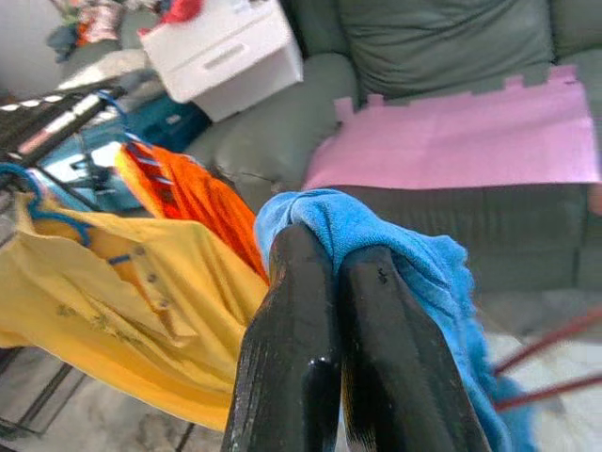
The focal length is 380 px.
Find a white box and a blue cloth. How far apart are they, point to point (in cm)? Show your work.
White box: at (227, 48), depth ≈ 93.9 cm
Blue cloth: at (376, 236), depth ≈ 8.7 cm
Gap across the image ≈ 49.0 cm
Depth gap = 93.9 - 8.7 = 85.2 cm
Distance = sqrt(gap across the image^2 + depth gap^2) = sqrt(49.0^2 + 85.2^2) = 98.3 cm
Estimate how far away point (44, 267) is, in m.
0.48
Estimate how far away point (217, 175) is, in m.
0.94
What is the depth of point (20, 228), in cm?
44.0
